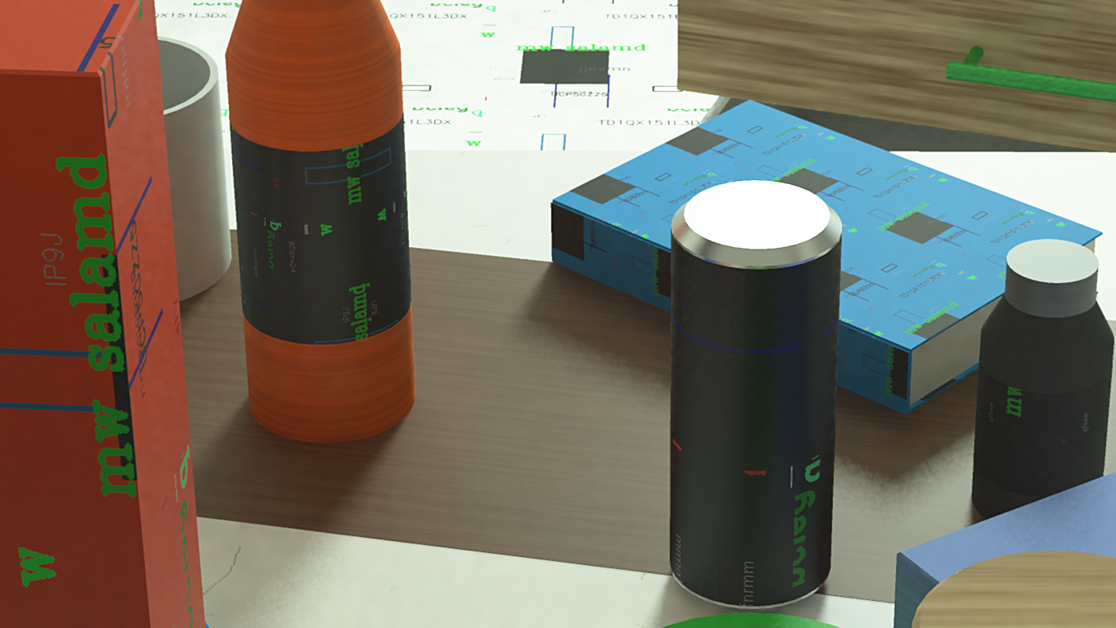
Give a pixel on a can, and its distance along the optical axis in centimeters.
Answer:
(753,394), 101.0 centimeters

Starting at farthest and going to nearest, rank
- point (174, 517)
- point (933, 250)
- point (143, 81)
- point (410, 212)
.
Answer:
point (410, 212)
point (933, 250)
point (174, 517)
point (143, 81)

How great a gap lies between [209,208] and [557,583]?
0.248 meters

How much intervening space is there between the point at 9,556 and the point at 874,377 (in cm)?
45.7

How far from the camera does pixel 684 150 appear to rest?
50.70 inches

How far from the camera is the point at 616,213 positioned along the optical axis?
1.241 m

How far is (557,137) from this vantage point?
3163 mm

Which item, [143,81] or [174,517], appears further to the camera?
[174,517]

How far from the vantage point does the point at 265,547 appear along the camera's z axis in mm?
1092

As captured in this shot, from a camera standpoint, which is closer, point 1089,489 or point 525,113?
point 1089,489

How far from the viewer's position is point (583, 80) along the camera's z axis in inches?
128.97

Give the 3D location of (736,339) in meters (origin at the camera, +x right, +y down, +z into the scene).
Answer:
(0.055, 0.008, 1.001)

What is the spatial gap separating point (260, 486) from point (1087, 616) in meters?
0.386

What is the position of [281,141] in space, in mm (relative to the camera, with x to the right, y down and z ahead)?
(-93, -58, 1093)

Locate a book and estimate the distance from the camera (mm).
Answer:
(892, 240), 1220 mm

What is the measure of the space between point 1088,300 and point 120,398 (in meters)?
0.412

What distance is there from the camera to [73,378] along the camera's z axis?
2.472 ft

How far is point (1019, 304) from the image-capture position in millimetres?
1063

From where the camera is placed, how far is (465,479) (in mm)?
1128
